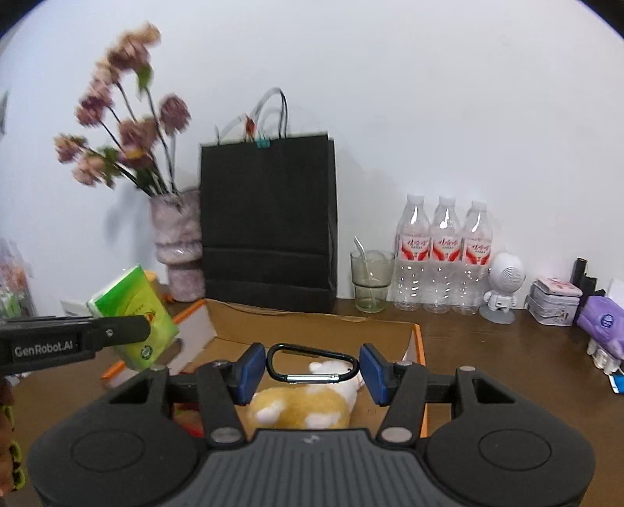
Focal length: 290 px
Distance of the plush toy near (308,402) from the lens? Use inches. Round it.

10 inches

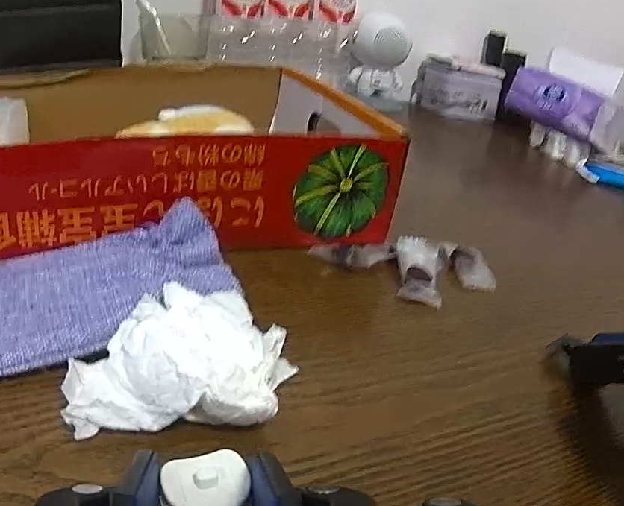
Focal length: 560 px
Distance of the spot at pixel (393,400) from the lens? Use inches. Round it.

9 inches

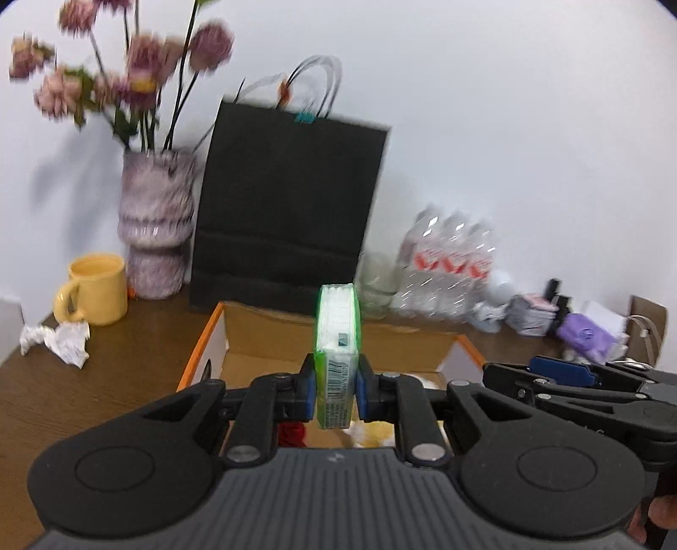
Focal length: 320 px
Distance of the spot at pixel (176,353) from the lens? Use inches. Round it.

14 inches

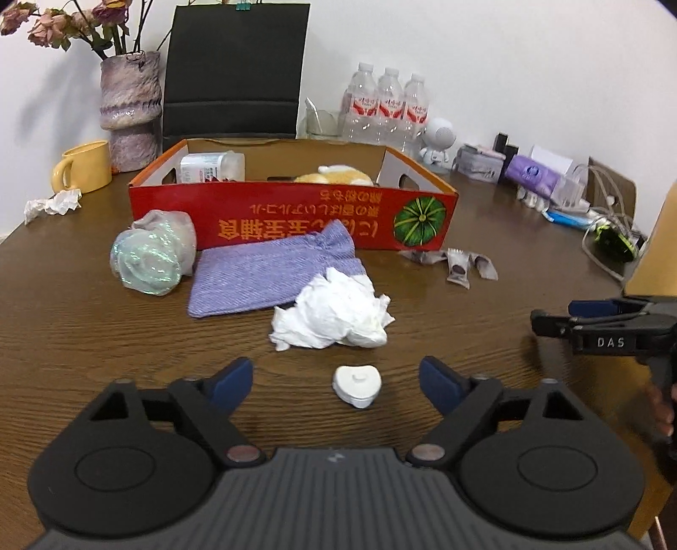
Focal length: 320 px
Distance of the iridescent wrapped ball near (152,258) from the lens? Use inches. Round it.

8 inches

